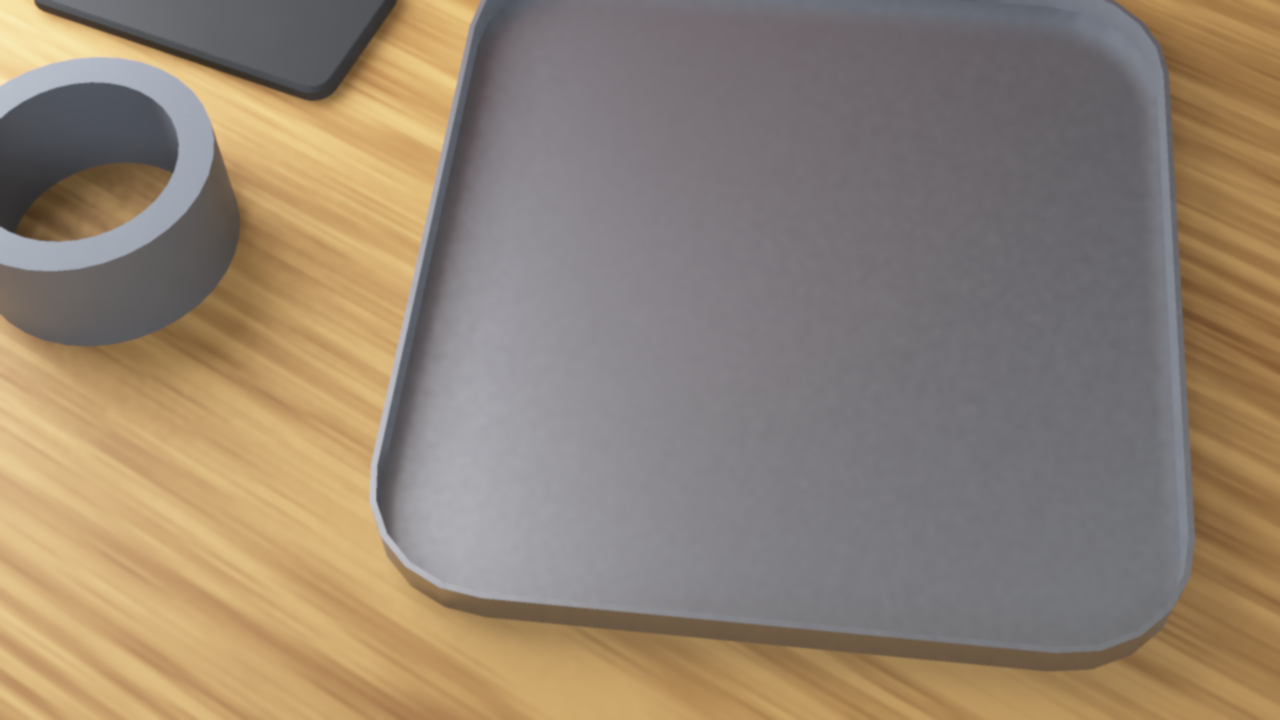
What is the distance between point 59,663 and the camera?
0.62 meters

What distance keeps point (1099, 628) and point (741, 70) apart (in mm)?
275

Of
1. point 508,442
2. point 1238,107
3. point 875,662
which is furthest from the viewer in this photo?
point 1238,107

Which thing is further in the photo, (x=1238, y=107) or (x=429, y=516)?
(x=1238, y=107)

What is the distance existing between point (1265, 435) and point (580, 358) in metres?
0.25

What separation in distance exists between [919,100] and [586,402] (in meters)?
0.20

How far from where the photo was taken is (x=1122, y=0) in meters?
0.78

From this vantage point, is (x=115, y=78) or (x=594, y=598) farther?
(x=115, y=78)

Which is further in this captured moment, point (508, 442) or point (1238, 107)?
point (1238, 107)

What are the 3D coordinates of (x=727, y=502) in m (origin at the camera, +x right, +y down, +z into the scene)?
(0.031, 0.050, 0.646)

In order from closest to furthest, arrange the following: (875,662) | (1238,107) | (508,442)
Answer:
(875,662) < (508,442) < (1238,107)

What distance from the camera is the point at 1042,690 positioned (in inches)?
23.94

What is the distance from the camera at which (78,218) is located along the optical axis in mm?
725

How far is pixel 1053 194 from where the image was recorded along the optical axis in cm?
71.8

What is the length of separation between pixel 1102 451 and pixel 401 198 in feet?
0.94

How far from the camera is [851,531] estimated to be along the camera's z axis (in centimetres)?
63.9

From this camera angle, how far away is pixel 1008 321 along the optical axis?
68.5 centimetres

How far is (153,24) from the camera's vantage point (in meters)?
0.77

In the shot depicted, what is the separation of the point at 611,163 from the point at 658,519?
16.1cm

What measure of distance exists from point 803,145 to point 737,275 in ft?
0.23

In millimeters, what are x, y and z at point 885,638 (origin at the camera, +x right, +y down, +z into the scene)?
(81, 91, 605)

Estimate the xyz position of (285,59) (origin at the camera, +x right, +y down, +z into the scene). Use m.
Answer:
(-0.146, -0.124, 0.758)

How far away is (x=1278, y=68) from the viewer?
755mm
